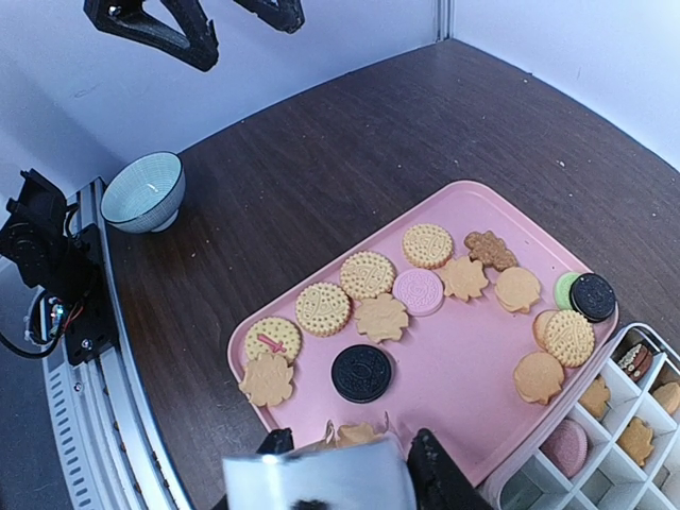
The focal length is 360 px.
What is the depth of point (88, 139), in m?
0.428
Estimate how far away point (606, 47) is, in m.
0.390
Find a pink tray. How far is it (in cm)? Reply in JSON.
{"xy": [457, 356], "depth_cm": 27.1}
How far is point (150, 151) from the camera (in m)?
0.498
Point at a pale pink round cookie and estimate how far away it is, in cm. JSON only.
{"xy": [419, 289], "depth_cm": 30.5}
